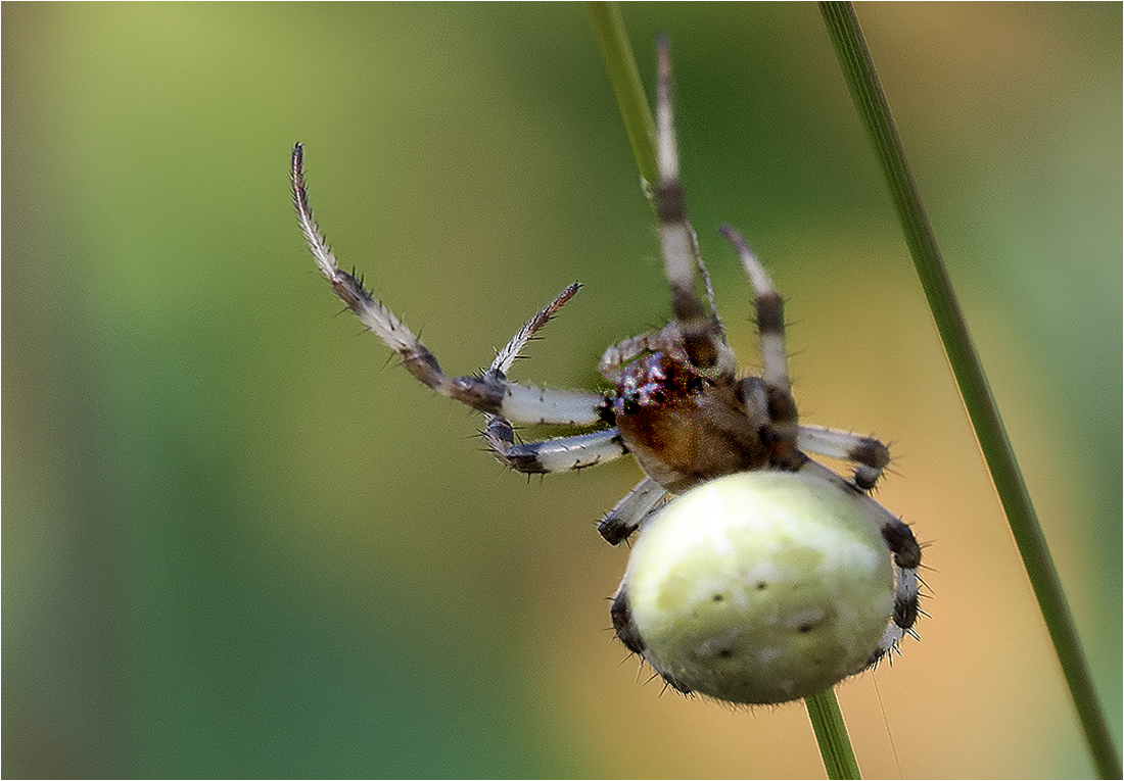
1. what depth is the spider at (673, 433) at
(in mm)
About 57 millimeters
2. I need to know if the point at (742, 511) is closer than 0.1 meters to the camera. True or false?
True
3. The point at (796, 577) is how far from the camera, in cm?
About 5 centimeters
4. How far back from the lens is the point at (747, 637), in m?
About 0.05 meters
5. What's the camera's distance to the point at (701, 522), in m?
About 0.05 meters
